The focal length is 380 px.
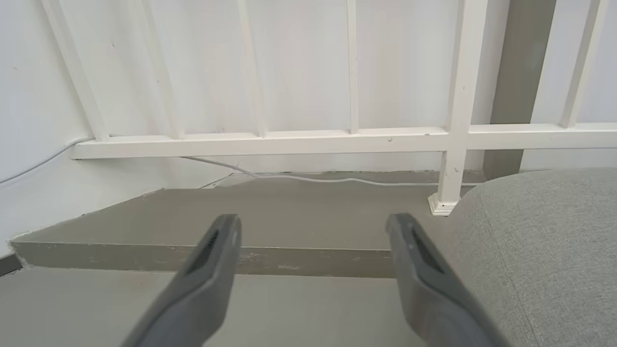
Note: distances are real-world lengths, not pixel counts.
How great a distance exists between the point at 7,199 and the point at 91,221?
0.575 feet

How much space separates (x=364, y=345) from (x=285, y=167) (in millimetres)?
543

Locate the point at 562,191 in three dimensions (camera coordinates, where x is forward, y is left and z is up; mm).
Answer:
(372, -253, -18)

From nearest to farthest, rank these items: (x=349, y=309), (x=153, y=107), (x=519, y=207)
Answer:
(x=519, y=207) → (x=349, y=309) → (x=153, y=107)

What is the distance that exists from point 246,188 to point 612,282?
0.798 metres

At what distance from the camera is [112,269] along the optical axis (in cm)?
82.2

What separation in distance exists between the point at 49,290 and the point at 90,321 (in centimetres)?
17.1

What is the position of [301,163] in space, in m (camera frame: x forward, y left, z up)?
(1.018, 0.017, 0.025)

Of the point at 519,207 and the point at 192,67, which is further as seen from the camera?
the point at 192,67

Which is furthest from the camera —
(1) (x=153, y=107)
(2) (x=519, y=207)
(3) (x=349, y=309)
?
(1) (x=153, y=107)

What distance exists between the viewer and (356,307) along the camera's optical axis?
67.1 cm

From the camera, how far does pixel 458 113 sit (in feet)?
2.303

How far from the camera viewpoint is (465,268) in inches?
14.43

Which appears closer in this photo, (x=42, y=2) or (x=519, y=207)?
(x=519, y=207)

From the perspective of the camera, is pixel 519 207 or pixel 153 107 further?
pixel 153 107

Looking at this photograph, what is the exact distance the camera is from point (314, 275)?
0.751 m

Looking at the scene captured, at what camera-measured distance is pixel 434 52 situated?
2.929ft

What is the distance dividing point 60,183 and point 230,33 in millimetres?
537

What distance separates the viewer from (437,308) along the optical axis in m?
0.076

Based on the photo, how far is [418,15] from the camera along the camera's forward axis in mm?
861

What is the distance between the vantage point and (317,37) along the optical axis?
910 mm

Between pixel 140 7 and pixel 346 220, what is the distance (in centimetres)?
57.8

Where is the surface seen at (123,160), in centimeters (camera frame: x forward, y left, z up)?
(92.1, 45.9, 3.3)
